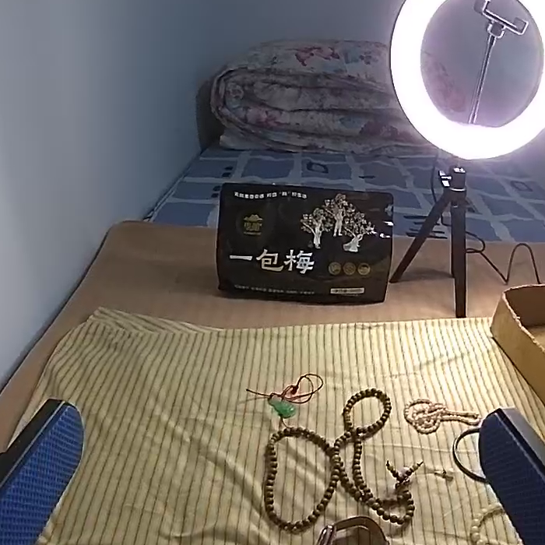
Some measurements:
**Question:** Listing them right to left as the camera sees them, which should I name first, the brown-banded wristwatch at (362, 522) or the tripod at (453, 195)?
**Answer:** the tripod

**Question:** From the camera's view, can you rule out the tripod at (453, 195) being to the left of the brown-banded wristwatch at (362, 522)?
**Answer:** yes

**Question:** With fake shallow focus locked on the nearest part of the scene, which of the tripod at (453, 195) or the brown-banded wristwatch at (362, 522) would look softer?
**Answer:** the tripod

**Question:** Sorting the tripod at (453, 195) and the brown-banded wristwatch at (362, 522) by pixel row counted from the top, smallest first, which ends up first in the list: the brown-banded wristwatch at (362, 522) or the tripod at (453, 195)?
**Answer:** the tripod

